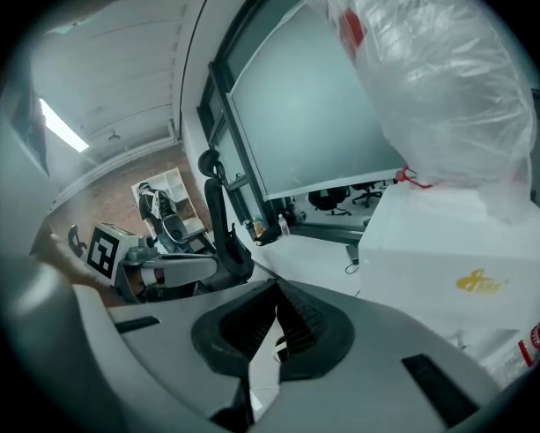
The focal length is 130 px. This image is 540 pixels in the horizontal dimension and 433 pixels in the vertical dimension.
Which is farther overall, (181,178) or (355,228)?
(181,178)

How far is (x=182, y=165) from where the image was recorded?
2.533m

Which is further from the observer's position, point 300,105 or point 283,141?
point 283,141

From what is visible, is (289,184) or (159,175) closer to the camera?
(289,184)

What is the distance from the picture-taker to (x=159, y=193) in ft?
5.141

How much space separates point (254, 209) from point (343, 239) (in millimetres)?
1455

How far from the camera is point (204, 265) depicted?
17.1cm

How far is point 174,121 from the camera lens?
190.1 centimetres

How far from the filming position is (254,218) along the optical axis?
7.276 ft

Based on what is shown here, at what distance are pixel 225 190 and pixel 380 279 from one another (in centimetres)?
224.4

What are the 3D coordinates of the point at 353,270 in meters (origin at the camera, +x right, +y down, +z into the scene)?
(0.434, 0.285, 0.597)

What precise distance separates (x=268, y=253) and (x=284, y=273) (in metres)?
0.231

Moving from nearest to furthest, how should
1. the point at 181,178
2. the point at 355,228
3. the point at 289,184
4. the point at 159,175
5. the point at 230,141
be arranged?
1. the point at 355,228
2. the point at 289,184
3. the point at 230,141
4. the point at 159,175
5. the point at 181,178

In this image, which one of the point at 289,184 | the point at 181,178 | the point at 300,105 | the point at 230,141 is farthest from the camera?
the point at 181,178

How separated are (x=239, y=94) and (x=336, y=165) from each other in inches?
46.05

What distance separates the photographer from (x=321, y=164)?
795 millimetres

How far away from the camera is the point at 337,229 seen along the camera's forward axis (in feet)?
3.141

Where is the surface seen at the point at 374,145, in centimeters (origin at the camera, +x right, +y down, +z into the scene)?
(51.9, -35.7, 50.4)

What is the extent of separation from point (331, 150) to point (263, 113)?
0.663 metres

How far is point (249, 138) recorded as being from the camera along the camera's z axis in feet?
4.011

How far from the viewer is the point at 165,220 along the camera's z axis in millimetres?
1566

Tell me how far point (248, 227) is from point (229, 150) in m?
1.045

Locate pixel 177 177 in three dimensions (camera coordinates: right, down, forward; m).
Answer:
(-1.890, -0.776, 2.377)
